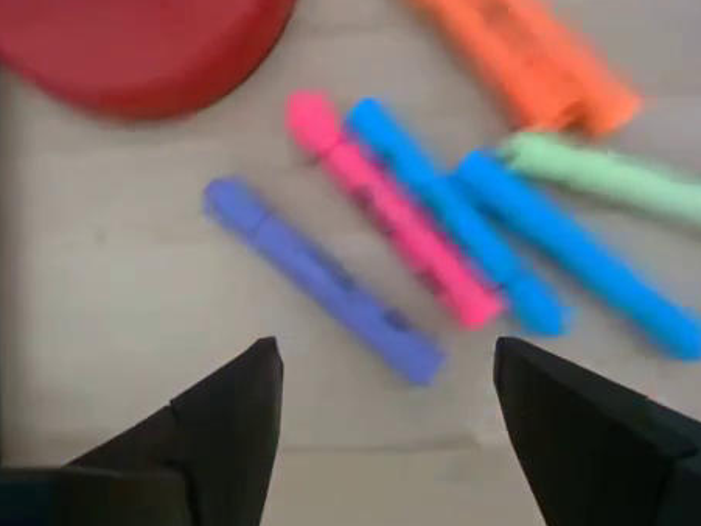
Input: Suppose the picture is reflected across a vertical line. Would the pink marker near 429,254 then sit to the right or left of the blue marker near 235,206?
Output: Left.
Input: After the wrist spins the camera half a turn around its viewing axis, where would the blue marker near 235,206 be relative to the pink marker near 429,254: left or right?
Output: Right.
